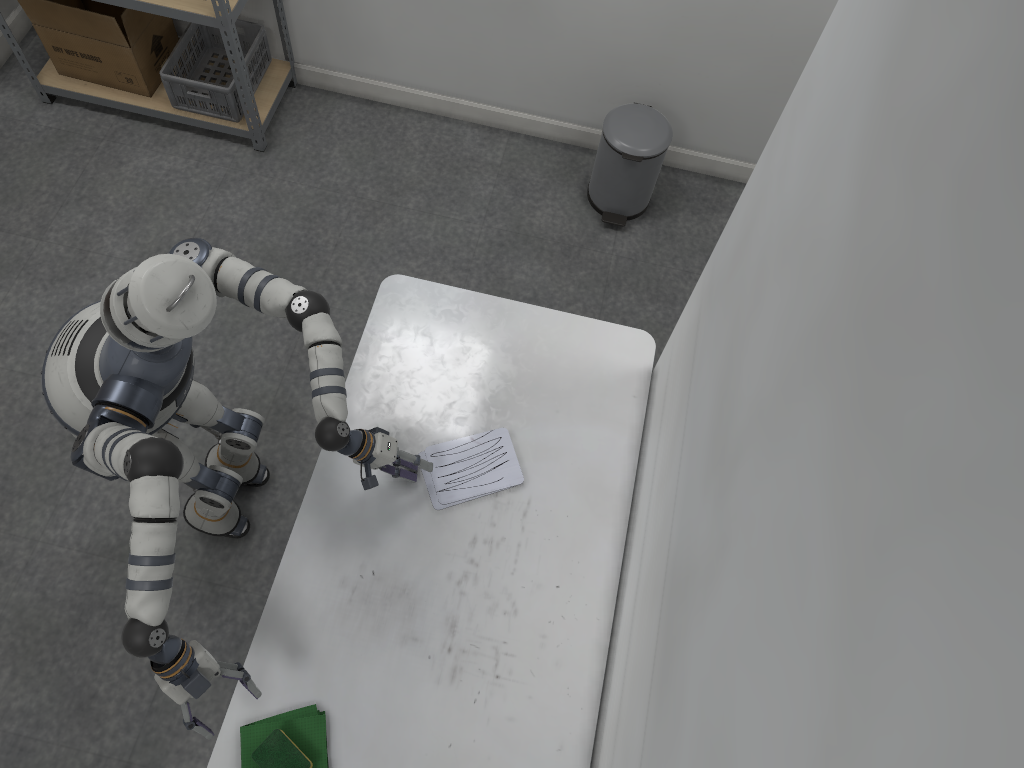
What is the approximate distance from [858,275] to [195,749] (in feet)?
7.015

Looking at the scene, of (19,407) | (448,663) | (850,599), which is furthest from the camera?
(19,407)

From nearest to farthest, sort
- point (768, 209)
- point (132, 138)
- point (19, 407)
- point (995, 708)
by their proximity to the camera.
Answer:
point (995, 708)
point (768, 209)
point (19, 407)
point (132, 138)

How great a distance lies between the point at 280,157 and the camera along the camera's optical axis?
3116mm

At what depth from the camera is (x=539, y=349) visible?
1.950 metres

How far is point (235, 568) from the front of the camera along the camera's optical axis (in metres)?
2.393

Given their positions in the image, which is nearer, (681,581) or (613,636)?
(681,581)

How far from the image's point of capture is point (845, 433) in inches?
27.43

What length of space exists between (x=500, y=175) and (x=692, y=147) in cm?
76.3

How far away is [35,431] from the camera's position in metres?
2.537

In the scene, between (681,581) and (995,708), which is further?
(681,581)

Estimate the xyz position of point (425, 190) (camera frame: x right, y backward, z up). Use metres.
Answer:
(-0.334, -3.099, 0.746)

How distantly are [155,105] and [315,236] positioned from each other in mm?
821

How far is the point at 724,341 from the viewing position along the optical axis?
125.4 centimetres

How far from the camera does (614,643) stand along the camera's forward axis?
1.629 meters

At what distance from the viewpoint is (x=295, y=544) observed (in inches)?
66.49

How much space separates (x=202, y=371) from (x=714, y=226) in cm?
196.1

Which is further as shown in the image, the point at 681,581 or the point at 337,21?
the point at 337,21

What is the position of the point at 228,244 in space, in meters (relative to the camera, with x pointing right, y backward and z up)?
(-1.028, -2.915, 0.506)

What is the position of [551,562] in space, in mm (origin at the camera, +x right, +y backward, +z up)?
(84, -1714, -381)

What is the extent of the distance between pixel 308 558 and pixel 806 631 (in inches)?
47.75

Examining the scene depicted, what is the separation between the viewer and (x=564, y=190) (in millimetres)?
3153

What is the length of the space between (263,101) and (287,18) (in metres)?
0.318
